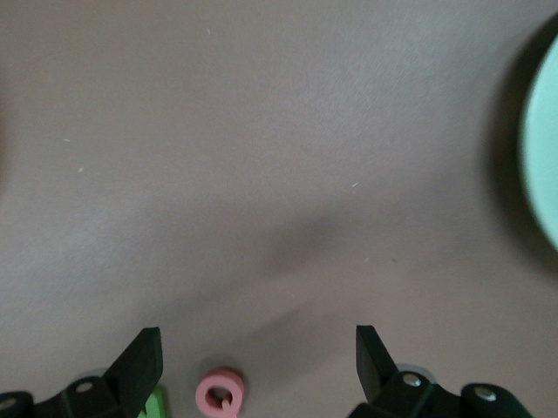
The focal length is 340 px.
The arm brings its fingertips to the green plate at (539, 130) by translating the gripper 157 mm right, 101 mm up and 35 mm forward.
